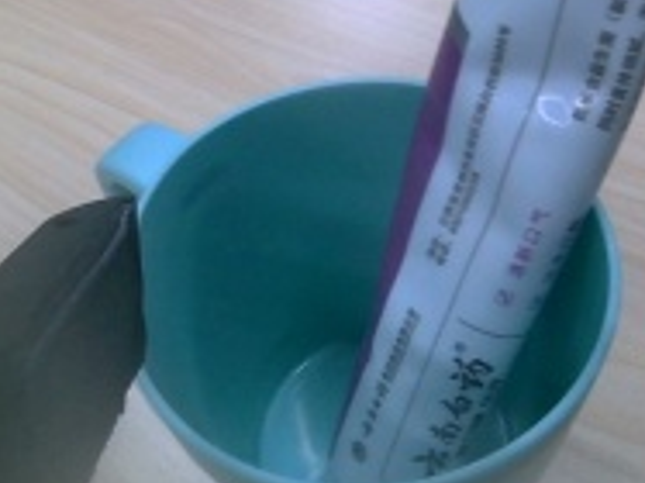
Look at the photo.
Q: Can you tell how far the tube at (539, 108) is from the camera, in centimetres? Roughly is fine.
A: 12
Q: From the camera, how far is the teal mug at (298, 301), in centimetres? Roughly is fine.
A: 20
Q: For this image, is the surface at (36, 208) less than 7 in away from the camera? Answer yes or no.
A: No.
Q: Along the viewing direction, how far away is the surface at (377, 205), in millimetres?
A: 182
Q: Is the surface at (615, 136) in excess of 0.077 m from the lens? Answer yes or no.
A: Yes.
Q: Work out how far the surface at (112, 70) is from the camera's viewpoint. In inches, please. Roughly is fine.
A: 13
